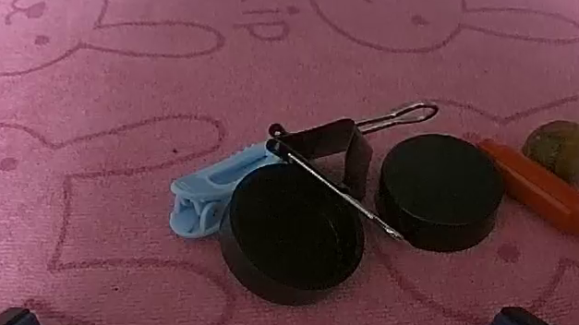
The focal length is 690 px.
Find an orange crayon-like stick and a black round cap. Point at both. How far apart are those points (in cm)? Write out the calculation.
Orange crayon-like stick: at (531, 183), depth ≈ 17.8 cm
Black round cap: at (439, 196), depth ≈ 17.5 cm
Difference in the image plane ≈ 2.7 cm
Depth difference = 17.8 − 17.5 = 0.3 cm
Distance = √(difference in the image plane² + depth difference²) = √(2.7² + 0.3²) = 2.7 cm
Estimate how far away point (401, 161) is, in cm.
18.4
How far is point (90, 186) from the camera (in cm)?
19.1
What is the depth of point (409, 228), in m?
0.17
